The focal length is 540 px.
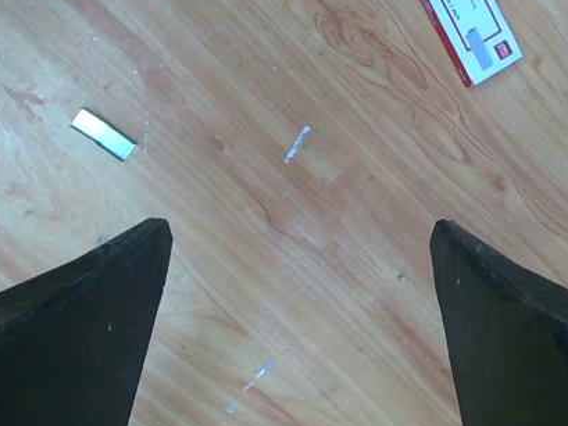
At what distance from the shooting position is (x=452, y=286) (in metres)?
0.129

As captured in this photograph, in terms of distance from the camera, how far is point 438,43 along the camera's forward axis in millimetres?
327

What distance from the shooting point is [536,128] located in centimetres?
34.0

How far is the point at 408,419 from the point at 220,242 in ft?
0.563

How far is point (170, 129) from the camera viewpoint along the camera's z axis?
1.064 ft

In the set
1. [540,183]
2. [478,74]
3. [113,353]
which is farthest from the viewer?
[540,183]

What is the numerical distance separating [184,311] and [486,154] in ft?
0.706

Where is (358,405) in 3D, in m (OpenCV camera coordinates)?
(0.049, 0.124, 0.359)

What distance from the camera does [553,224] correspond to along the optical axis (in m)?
0.351

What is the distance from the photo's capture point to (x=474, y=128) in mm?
337

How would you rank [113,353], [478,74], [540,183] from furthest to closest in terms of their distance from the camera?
[540,183] > [478,74] > [113,353]

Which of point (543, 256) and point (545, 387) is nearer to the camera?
point (545, 387)

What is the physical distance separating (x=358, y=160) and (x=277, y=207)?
2.32 inches

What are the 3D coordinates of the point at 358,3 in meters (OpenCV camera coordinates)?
(0.046, -0.129, 0.320)

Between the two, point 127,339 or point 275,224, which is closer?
point 127,339

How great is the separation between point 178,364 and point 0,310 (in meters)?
0.268

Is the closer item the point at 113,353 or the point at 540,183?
the point at 113,353

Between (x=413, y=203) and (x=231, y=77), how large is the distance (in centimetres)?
13.8

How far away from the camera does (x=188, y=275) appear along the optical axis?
0.338 metres

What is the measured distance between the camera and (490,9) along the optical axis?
12.35 inches

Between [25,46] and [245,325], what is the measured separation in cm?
21.0

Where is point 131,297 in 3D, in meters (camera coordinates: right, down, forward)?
(-0.034, 0.019, 0.126)

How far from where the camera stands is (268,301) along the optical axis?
344 mm
